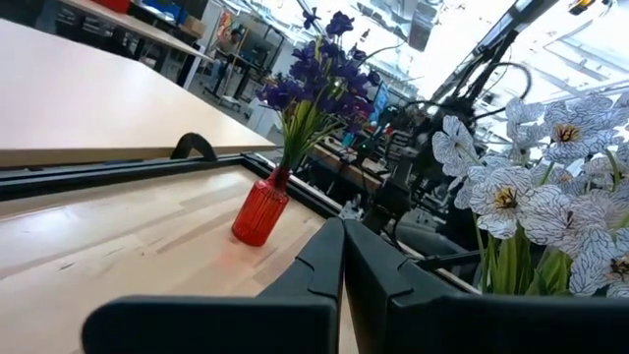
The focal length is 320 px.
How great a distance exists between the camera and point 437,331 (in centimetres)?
4.4

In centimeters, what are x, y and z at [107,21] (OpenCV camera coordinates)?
(-151.5, -115.0, 227.8)

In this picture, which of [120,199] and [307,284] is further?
[120,199]

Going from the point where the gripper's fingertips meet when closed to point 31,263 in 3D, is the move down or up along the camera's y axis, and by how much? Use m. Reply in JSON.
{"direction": "down", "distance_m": 0.055}

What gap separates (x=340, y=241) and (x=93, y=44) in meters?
3.77

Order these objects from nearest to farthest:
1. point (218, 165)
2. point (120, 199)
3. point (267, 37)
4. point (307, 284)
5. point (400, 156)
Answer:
point (307, 284), point (120, 199), point (400, 156), point (218, 165), point (267, 37)

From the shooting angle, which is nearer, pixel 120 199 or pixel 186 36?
pixel 120 199

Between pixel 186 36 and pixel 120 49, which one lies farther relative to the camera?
pixel 186 36

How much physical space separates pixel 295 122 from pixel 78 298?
1.013 ft

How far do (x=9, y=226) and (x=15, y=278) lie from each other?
71 mm

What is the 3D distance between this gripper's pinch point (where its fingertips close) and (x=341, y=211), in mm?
730

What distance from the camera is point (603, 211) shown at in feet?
0.72

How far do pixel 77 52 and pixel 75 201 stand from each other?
33.86 inches

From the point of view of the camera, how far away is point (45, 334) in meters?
0.23

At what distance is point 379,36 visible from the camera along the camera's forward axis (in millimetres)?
5038

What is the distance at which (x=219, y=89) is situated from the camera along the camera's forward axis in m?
5.10

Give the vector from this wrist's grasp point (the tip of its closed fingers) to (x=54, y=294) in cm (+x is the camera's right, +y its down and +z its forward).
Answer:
(-23.1, 7.7, 15.5)

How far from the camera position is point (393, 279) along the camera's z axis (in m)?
0.07

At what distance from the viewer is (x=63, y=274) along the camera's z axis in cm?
28.6

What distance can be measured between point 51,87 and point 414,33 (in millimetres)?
5071

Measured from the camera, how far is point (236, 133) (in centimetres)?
110.8

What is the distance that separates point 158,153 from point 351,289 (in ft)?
2.22

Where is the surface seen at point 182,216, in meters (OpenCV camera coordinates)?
(-0.197, 0.054, 0.466)

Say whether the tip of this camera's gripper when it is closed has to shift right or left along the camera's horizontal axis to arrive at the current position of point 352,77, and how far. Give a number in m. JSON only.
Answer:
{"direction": "right", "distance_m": 0.035}

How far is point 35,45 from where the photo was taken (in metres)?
0.83

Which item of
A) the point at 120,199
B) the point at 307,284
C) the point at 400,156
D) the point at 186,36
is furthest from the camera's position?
the point at 186,36

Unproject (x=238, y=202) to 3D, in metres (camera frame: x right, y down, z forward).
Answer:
(-0.150, 0.042, 0.610)
